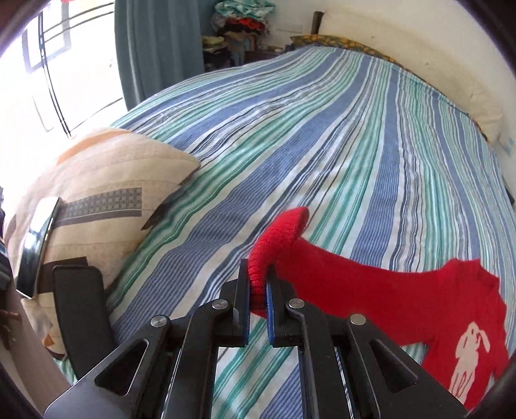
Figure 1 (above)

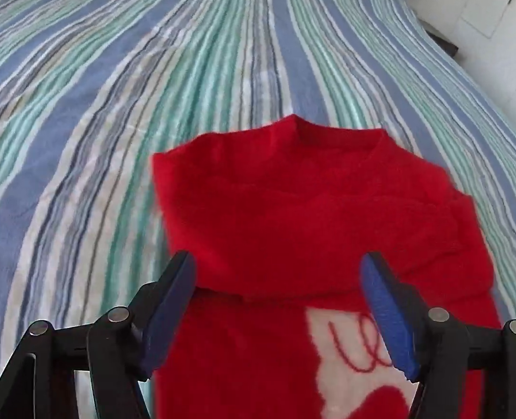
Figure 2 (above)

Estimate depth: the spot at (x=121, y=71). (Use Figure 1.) 0.821 metres.
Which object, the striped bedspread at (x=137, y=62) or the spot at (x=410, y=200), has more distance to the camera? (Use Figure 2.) The striped bedspread at (x=137, y=62).
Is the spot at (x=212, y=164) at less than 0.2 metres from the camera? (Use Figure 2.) No.
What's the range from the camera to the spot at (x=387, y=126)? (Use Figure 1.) 0.529 metres.
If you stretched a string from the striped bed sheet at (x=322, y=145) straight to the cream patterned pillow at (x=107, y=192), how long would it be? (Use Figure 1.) 0.391 metres.
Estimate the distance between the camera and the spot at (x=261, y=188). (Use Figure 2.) 0.282 metres.
